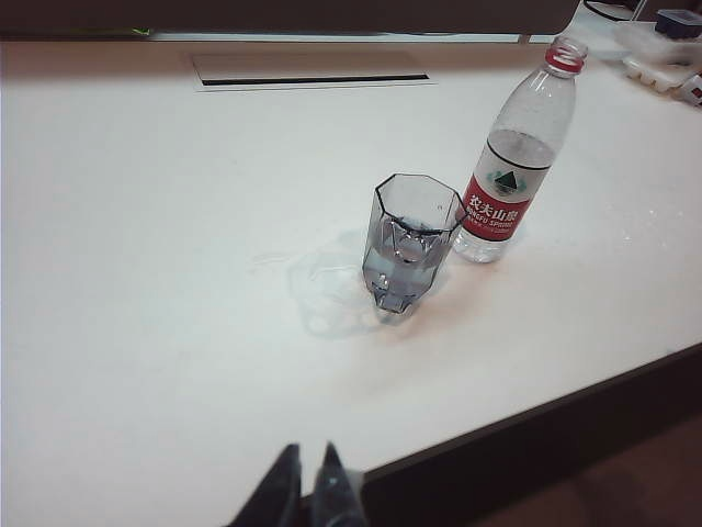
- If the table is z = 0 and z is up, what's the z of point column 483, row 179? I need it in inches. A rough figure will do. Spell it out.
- four inches
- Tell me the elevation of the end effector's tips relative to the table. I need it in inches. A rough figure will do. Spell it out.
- ten inches
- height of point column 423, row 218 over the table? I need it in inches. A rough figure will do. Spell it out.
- three inches
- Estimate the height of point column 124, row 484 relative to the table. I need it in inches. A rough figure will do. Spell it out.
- zero inches
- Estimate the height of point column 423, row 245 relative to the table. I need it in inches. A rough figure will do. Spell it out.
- four inches
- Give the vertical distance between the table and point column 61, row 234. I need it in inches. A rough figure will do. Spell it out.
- zero inches
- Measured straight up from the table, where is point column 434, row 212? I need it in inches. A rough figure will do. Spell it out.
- three inches
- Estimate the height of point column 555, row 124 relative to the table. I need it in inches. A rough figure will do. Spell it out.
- seven inches
